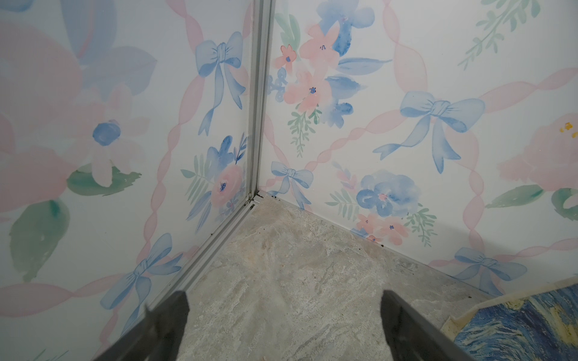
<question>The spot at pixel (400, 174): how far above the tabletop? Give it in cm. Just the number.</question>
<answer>20.9</answer>
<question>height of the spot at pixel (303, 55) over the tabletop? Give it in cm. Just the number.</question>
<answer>39.5</answer>
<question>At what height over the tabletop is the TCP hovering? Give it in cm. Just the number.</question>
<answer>36.8</answer>
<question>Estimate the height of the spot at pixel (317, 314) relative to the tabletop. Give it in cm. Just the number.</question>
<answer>0.0</answer>
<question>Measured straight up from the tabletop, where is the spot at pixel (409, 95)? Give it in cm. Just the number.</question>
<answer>37.4</answer>
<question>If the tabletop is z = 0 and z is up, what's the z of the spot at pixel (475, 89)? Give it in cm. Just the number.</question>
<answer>41.2</answer>
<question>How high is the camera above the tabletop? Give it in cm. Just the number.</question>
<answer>46.6</answer>
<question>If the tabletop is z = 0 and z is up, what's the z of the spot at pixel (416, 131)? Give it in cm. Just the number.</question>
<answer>31.3</answer>
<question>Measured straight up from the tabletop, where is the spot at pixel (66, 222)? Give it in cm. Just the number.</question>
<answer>24.5</answer>
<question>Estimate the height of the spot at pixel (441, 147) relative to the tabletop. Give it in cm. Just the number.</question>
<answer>29.8</answer>
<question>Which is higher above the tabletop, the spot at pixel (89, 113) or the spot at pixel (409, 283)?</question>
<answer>spot at pixel (89, 113)</answer>
